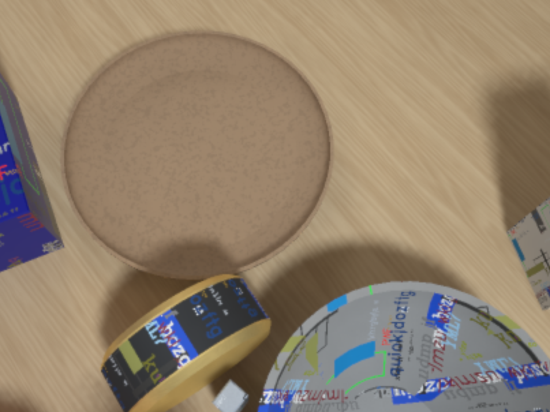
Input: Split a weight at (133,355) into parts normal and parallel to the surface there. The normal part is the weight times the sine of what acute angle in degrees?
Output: Roughly 58 degrees
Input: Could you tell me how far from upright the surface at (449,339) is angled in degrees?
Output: Roughly 31 degrees
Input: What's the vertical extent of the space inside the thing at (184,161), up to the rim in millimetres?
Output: Roughly 15 mm
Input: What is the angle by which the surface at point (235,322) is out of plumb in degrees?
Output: Roughly 54 degrees
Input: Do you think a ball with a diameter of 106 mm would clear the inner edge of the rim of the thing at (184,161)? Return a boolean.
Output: True
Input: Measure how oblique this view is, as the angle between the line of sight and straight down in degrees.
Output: Roughly 20 degrees
